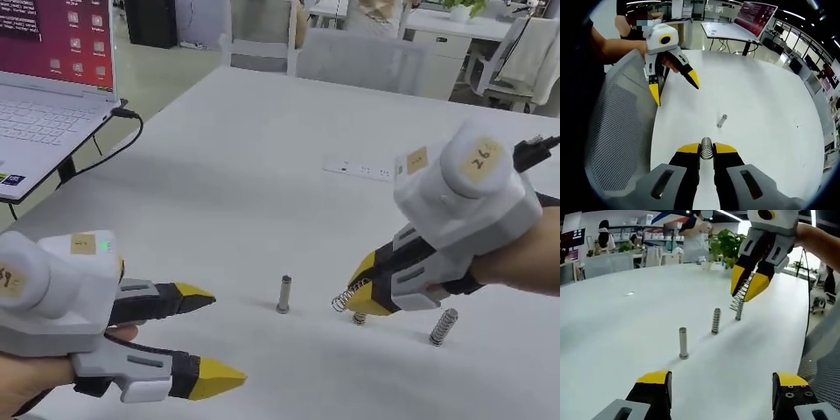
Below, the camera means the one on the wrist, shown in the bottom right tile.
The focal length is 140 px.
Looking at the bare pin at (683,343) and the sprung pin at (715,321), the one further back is the sprung pin.
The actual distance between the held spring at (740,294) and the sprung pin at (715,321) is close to 9.6 centimeters.
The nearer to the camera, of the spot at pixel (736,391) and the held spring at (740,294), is the spot at pixel (736,391).
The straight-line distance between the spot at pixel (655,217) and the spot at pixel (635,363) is 568.7 centimeters.
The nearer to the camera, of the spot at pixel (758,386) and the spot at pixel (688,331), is the spot at pixel (758,386).
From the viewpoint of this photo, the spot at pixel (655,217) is 414.5 centimeters away.
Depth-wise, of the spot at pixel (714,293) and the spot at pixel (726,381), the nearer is the spot at pixel (726,381).
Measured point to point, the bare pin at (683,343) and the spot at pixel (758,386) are 13.5 centimeters apart.
